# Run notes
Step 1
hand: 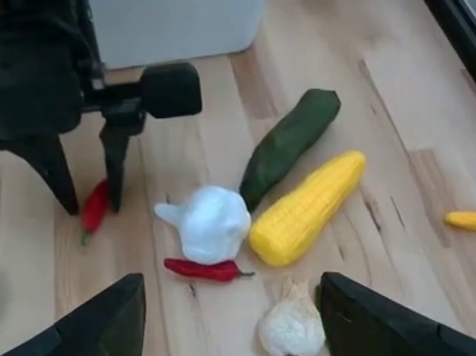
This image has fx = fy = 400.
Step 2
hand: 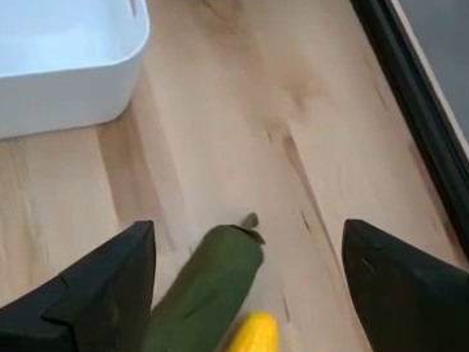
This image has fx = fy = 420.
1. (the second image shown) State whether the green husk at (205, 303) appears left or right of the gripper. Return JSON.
{"result": "left"}
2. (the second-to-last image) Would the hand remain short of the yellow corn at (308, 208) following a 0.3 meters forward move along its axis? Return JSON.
{"result": false}
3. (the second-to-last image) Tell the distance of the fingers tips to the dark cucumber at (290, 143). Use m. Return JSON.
{"result_m": 0.233}
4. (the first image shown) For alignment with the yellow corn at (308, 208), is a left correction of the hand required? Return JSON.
{"result": false}
